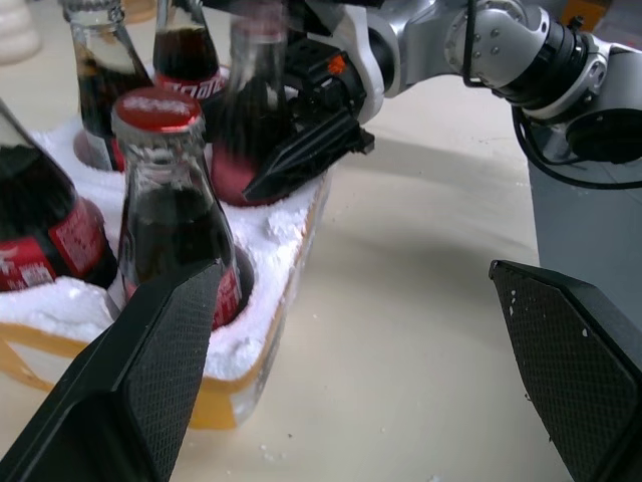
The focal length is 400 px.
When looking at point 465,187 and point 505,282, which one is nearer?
point 505,282

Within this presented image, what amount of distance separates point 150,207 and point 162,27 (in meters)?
0.191

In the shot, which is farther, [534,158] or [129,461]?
[534,158]

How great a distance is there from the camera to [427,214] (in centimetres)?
37.5

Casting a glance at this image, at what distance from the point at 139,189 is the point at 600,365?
13.4 centimetres

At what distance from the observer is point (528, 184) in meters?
0.437

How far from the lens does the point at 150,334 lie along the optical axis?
0.064m

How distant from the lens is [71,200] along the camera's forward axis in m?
0.180

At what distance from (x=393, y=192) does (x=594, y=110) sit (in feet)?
0.566

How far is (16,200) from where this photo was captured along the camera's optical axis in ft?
0.516

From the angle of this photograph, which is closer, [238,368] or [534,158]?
[238,368]

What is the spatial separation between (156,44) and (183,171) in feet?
0.632

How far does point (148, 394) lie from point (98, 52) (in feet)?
0.673

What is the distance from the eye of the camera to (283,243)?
20.2 centimetres

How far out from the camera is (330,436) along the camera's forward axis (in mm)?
227

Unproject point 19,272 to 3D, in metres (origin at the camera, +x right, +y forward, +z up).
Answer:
(-0.131, 0.170, -0.013)

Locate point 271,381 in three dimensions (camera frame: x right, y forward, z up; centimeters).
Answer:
(-3.1, 24.5, -8.6)

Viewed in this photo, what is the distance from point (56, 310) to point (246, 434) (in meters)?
0.120

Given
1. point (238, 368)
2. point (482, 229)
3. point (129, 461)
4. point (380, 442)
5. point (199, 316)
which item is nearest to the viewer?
point (129, 461)

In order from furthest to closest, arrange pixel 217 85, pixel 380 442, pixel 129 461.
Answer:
pixel 217 85 > pixel 380 442 > pixel 129 461

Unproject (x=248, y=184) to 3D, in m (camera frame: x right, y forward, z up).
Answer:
(-0.039, 0.215, 0.031)

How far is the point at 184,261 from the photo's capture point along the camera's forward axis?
5.97 inches

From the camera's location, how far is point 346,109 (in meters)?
0.230
